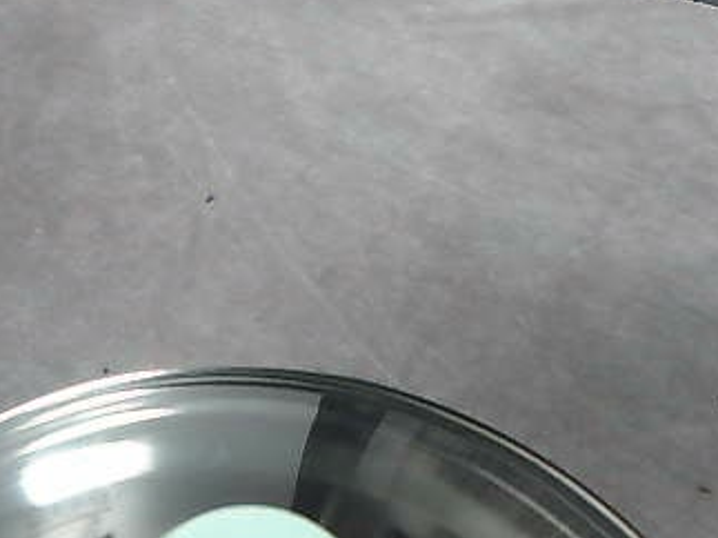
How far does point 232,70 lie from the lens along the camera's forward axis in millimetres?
590

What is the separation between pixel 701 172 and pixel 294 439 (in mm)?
418

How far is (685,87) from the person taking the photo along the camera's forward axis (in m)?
0.624

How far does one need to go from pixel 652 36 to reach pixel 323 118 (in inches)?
9.51

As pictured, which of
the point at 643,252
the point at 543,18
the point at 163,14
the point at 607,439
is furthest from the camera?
the point at 543,18

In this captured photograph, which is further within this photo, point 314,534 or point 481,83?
point 481,83

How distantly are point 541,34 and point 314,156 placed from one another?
0.690ft

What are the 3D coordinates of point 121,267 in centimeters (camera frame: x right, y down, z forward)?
(-10.6, -0.1, 44.3)

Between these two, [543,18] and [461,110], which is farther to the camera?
[543,18]

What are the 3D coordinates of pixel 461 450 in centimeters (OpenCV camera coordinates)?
(1.9, 3.3, 18.8)

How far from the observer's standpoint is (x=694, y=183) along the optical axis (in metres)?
0.543

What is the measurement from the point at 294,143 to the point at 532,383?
0.196 m

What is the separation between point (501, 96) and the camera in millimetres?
596

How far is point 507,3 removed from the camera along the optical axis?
2.279ft

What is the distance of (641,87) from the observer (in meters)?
0.619

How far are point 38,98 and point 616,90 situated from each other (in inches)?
12.99

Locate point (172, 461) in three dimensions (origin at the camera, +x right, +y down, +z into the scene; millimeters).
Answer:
(-35, 36, 185)

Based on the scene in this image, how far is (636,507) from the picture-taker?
0.371m

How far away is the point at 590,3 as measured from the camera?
70.6cm

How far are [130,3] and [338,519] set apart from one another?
0.524 m

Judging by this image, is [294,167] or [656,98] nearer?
[294,167]

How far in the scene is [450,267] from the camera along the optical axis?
46.9 centimetres

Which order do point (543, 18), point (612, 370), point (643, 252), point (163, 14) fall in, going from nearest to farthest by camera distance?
1. point (612, 370)
2. point (643, 252)
3. point (163, 14)
4. point (543, 18)
